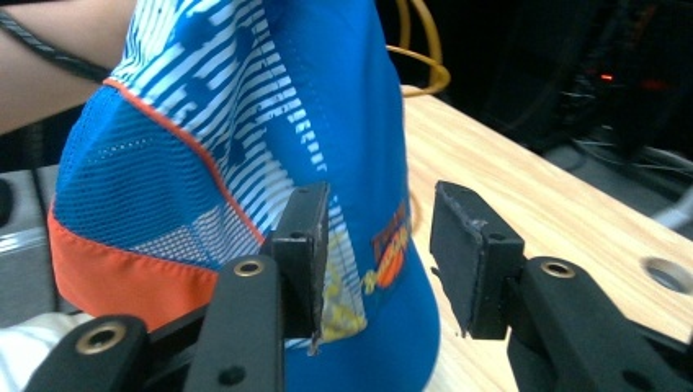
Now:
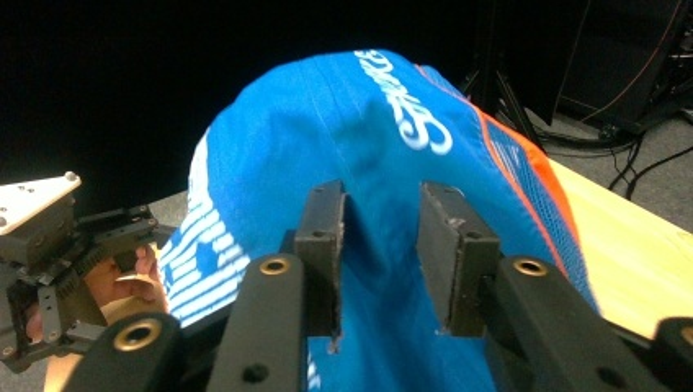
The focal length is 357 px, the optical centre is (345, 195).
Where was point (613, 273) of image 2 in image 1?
[491, 169]
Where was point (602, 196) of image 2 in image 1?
[492, 136]
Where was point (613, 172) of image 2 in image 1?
hidden
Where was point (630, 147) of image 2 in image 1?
hidden
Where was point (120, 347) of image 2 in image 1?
on the gripper
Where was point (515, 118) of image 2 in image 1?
hidden
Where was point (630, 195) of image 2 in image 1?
hidden
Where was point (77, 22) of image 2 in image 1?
out of view
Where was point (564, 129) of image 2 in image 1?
hidden
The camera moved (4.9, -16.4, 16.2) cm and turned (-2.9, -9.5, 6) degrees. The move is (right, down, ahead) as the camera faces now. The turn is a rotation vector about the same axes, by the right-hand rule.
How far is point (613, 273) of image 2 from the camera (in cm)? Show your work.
Same point in image 1: (491, 169)
Lens distortion: small
Corrected for the turn = (491, 169) rotated by (2.9, 9.5, -6) degrees = (562, 128)
Shift in y = 128 - 273 = -145 px
Pixels from centre = 128 - 195 = -67 px
Depth = (focal length * move down - pixels from centre * move ahead) / shift = (357 * (-16.4) - (-67) * 16.2) / (-145) = (-5854.8 - (-1085.4)) / (-145) = -4769.4 / (-145) = 32.9 cm
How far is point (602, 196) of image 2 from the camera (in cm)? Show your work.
Same point in image 1: (492, 136)
Lens distortion: small
Corrected for the turn = (492, 136) rotated by (2.9, 9.5, -6) degrees = (560, 91)
Shift in y = 91 - 196 = -105 px
Pixels from centre = 91 - 195 = -104 px
Depth = (focal length * move down - pixels from centre * move ahead) / shift = (357 * (-16.4) - (-104) * 16.2) / (-105) = (-5854.8 - (-1684.8)) / (-105) = -4170 / (-105) = 39.7 cm
